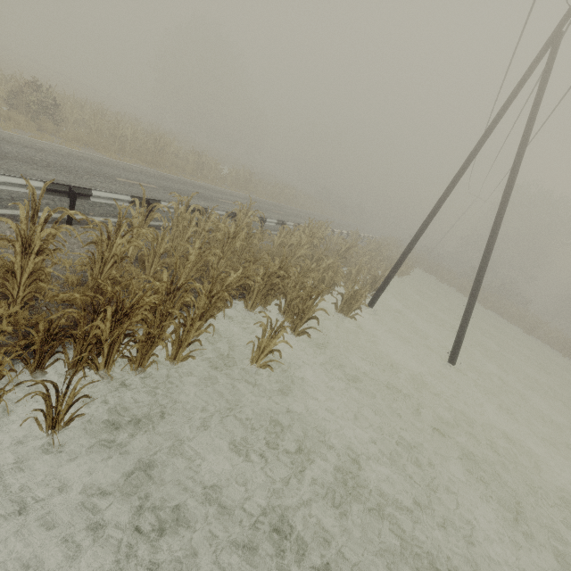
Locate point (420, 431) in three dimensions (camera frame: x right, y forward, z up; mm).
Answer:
(3342, 7059, -3607)

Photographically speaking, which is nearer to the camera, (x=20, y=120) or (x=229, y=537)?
(x=229, y=537)

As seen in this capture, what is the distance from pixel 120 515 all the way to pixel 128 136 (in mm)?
19779

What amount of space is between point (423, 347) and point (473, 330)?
11306 millimetres

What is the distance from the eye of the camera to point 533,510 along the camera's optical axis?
637cm

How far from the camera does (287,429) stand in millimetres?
5242

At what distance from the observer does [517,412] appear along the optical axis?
35.6 ft

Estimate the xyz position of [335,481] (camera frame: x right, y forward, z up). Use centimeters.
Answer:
(83, 476, -327)

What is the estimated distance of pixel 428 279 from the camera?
111 ft

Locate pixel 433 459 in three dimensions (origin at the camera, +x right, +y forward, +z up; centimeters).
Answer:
(328, 634, -388)

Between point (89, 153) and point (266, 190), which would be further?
point (266, 190)

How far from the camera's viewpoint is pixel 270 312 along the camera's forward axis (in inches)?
348

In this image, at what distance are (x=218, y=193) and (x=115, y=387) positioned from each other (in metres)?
15.5

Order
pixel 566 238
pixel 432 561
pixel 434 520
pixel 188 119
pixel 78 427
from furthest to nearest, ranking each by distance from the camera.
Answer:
pixel 188 119
pixel 566 238
pixel 434 520
pixel 432 561
pixel 78 427

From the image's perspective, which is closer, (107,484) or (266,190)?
(107,484)

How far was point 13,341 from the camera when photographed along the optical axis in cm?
394

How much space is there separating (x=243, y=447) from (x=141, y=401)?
1.74 metres

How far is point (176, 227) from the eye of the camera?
7.78 meters

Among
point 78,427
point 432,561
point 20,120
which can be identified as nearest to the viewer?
point 78,427

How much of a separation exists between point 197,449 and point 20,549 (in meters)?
1.93

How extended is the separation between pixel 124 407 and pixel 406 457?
5.56m

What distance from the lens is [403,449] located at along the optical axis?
621 centimetres
